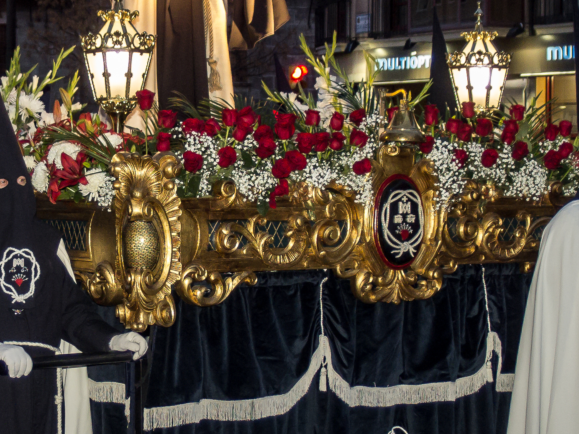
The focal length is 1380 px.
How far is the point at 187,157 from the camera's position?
17.6 ft

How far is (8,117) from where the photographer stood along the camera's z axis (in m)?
5.16

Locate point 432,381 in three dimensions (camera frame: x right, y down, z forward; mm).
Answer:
(631, 727, 6148)

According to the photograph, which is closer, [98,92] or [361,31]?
[98,92]

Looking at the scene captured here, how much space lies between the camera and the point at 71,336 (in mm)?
5338

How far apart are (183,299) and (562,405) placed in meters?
1.56

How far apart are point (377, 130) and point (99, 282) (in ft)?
4.49

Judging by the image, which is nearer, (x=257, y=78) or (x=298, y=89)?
(x=298, y=89)

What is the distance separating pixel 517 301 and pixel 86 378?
83.5 inches

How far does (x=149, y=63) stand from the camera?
656 cm

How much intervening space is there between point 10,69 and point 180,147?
1.19 meters

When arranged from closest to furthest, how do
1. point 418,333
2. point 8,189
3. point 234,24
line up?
point 8,189, point 418,333, point 234,24

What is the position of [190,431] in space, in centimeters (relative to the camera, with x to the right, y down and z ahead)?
(-40, 86, 551)

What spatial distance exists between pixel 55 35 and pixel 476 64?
3116cm

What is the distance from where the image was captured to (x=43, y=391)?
17.6ft

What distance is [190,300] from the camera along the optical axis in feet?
17.7

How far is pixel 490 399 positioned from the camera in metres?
6.38

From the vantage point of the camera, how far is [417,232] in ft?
19.4

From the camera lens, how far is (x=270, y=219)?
5.68 m

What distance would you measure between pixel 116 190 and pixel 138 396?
2.67 ft

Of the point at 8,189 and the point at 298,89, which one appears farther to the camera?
the point at 298,89

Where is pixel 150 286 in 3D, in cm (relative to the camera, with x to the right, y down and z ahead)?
(-54, 27, 536)

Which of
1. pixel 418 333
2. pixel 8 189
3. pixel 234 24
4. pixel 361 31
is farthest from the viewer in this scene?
pixel 361 31
